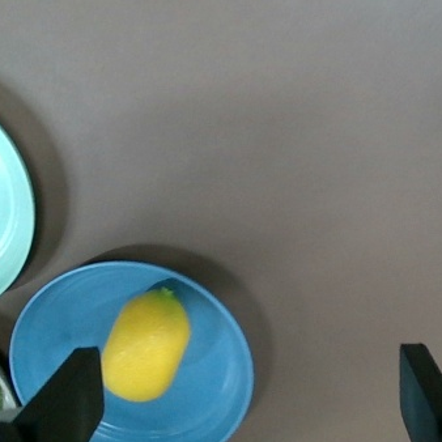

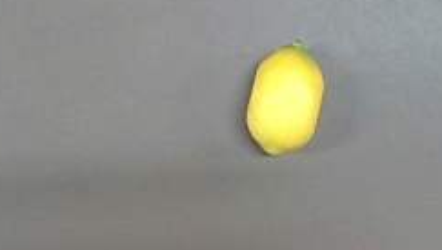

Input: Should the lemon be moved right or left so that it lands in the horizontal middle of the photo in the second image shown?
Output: left
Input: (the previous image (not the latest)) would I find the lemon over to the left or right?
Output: left
